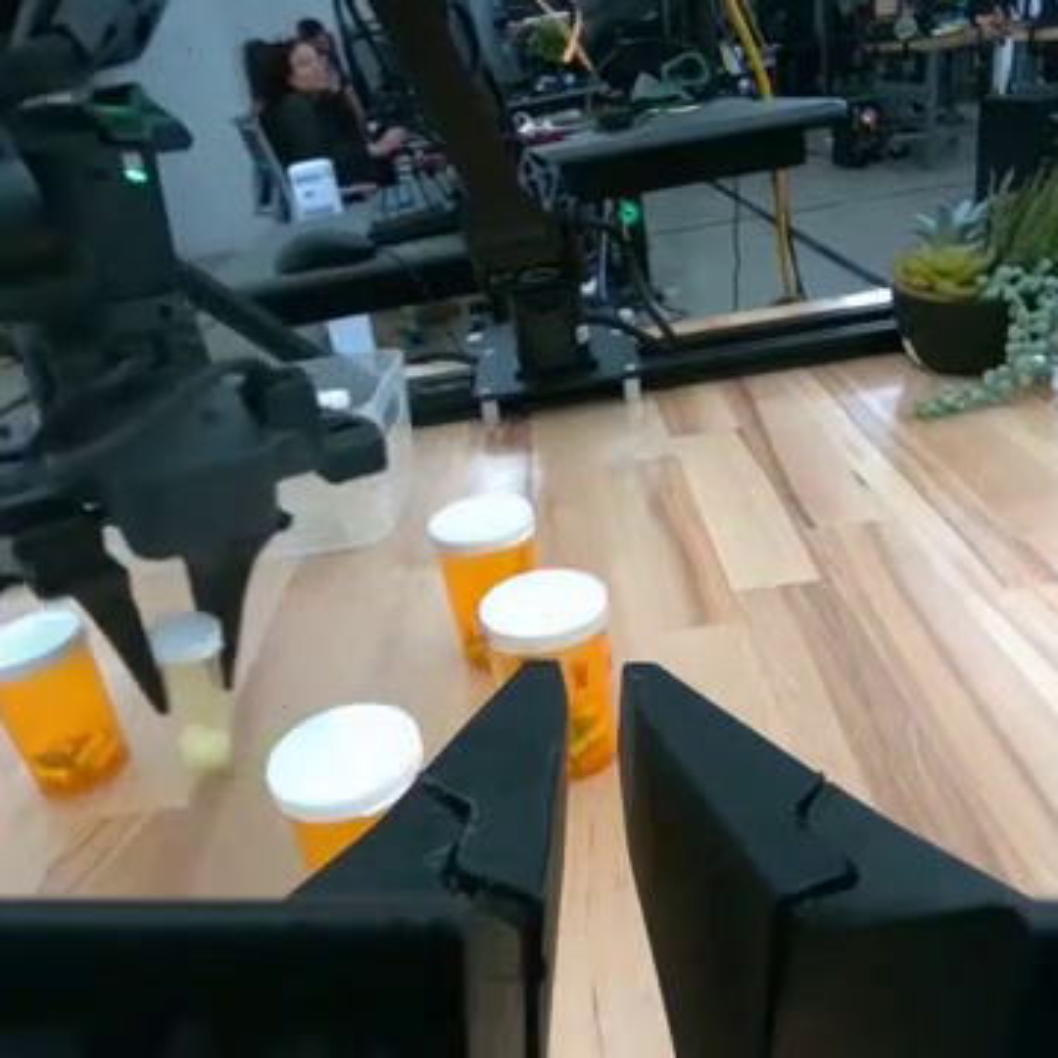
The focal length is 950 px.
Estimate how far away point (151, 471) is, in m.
0.299
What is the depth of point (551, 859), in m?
0.069
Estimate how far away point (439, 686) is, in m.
0.428
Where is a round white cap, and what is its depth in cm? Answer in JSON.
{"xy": [480, 524], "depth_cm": 40.6}
